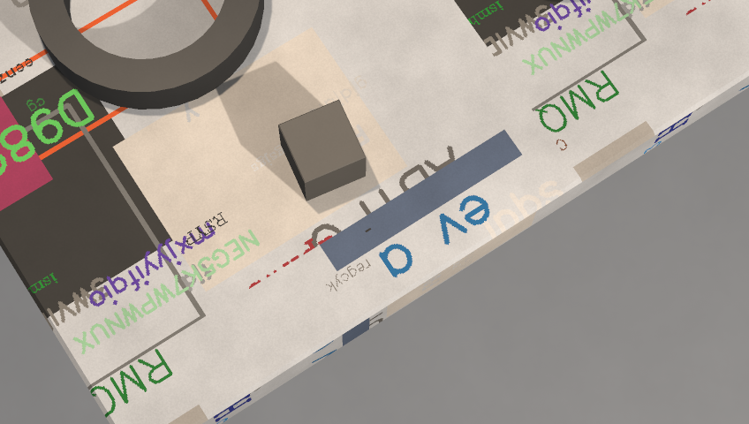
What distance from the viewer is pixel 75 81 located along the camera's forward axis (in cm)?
81.5

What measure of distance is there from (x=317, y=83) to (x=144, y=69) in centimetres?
8.2

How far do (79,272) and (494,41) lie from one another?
220 millimetres

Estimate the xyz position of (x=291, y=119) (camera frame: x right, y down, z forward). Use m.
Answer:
(-0.037, -0.041, 0.787)

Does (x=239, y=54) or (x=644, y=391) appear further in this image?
(x=644, y=391)

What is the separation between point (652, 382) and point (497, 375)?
147mm

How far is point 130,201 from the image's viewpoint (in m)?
0.807

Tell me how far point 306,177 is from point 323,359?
91.3 cm

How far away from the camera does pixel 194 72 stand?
799mm

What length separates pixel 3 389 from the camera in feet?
5.475

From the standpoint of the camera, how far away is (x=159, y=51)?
2.714 ft

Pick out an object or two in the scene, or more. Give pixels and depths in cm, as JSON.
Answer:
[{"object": "cube", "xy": [322, 150], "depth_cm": 78.3}]

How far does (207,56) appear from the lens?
0.801 meters

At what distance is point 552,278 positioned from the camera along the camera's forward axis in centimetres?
170.3

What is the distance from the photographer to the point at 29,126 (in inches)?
32.15

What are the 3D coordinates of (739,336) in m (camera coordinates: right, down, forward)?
(0.350, 0.120, 1.689)

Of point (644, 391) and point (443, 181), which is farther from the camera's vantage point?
point (644, 391)
